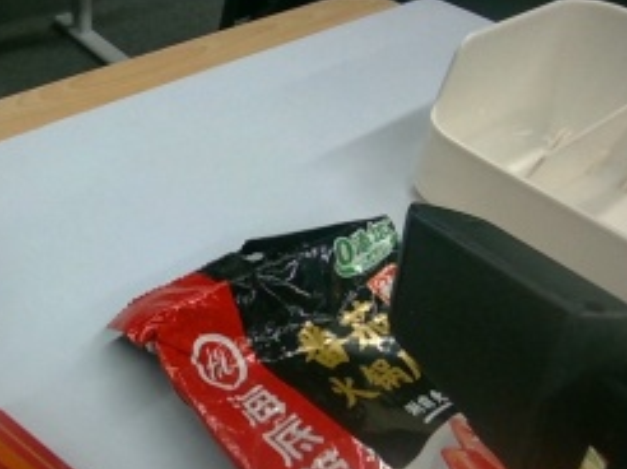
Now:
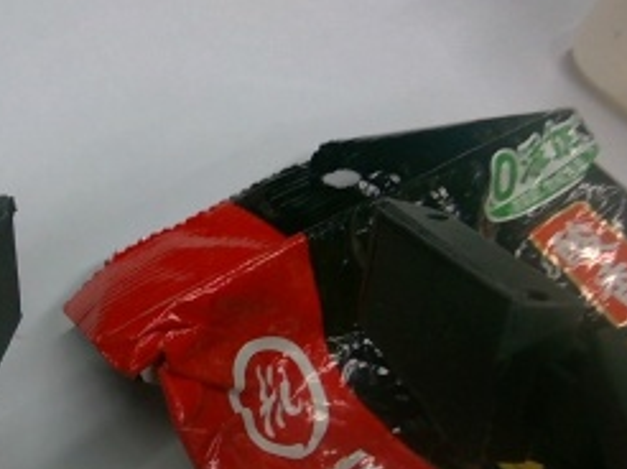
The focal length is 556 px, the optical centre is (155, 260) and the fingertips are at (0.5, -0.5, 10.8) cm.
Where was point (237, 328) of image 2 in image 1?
[195, 327]
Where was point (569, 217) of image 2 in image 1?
[386, 273]
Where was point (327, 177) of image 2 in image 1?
[247, 256]
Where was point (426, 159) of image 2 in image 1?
[300, 244]
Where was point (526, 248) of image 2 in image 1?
[362, 291]
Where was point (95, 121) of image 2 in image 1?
[121, 236]
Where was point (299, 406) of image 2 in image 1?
[229, 366]
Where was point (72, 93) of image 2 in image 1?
[107, 222]
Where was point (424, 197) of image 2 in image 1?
[299, 264]
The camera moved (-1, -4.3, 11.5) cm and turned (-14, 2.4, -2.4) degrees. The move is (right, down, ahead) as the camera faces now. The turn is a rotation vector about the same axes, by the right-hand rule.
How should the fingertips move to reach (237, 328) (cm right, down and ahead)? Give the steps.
Same point in image 1: (195, 327)
Lens distortion: small
Without the rotation = (195, 327) rotated by (14, -2.4, 2.4) degrees = (172, 192)
Disparity in y = 192 - 328 = -136 px
Pixels from centre = 192 - 260 = -68 px
Depth = (focal length * move down - pixels from centre * move ahead) / disparity = (556 * (-4.3) - (-68) * 11.5) / (-136) = (-2390.8 - (-782)) / (-136) = -1608.8 / (-136) = 11.8 cm
Right of the camera = (x - centre x) * depth / focal length = (237 - 155) * 11.8 / 556 = 1.7 cm
Down from the camera = (y - centre y) * depth / focal length = (328 - 260) * 11.8 / 556 = 1.4 cm
Offset = (right, down, depth) - fingertips = (1.7, 1.4, 11.8) - (0.5, -0.5, 10.8) = (1.2, 1.9, 1.0) cm
Is that point where the fingertips would close? no
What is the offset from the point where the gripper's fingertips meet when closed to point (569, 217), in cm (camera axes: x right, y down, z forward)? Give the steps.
Same point in image 1: (386, 273)
Lens distortion: small
Without the rotation = (386, 273) rotated by (14, -2.4, 2.4) degrees = (366, 145)
Disparity in x = 366 - 569 = -203 px
Pixels from centre = 366 - 155 = 211 px
Depth = (focal length * move right - pixels from centre * move ahead) / disparity = (556 * (-1) - 211 * 11.5) / (-203) = (-556 - 2426.5) / (-203) = -2982.5 / (-203) = 14.7 cm
Right of the camera: about 11.1 cm
Down from the camera: about -1.1 cm
Offset = (right, down, depth) - fingertips = (11.1, -1.1, 14.7) - (0.5, -0.5, 10.8) = (10.6, -0.6, 3.9) cm
Is that point where the fingertips would close? no
